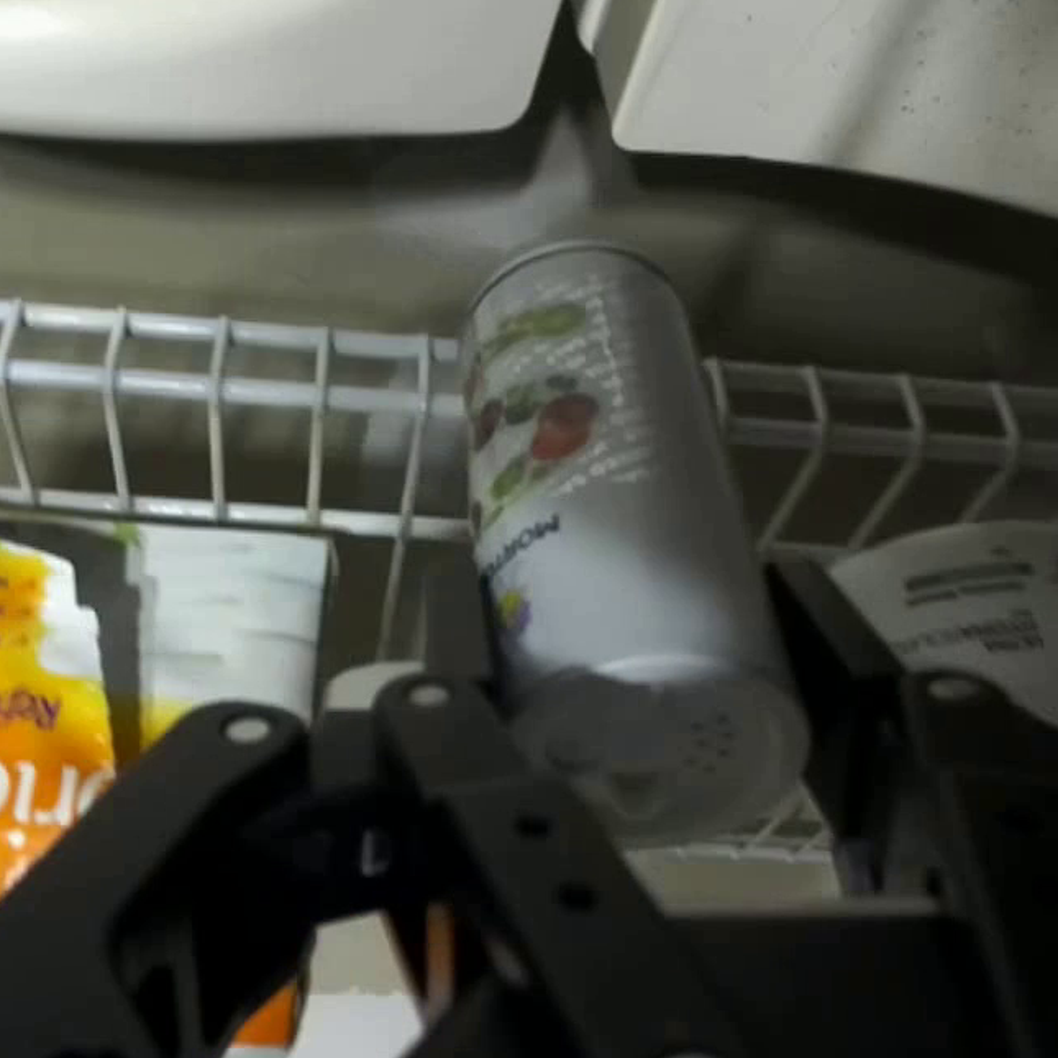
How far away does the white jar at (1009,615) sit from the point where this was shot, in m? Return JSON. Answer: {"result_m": 0.30}
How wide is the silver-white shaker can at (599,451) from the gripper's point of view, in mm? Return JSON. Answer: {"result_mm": 37}
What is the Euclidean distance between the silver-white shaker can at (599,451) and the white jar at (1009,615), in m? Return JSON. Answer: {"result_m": 0.18}
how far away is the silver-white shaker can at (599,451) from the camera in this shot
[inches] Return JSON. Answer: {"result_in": 7}
